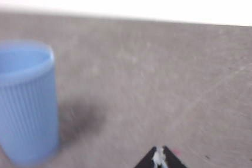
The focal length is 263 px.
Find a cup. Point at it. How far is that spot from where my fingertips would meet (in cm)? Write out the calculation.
Where the fingertips would meet: pixel (159, 153), depth ≈ 13.4 cm
Cup: pixel (16, 103), depth ≈ 23.6 cm
Ahead = object depth - fingertip depth = 23.6 - 13.4 = 10.2 cm
Right of the fingertips ≈ -12.7 cm
Down from the fingertips ≈ -2.4 cm
Distance = sqrt(ahead^2 + right^2 + down^2) = sqrt(10.2^2 + (-12.7)^2 + (-2.4)^2) = 16.5 cm
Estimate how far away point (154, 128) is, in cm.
34.3
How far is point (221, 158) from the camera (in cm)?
30.0
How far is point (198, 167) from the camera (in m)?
0.289
